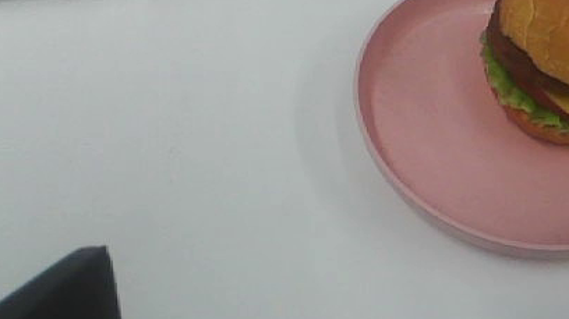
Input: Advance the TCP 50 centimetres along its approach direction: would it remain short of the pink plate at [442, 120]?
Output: nope
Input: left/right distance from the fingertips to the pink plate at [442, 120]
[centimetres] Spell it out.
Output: right by five centimetres
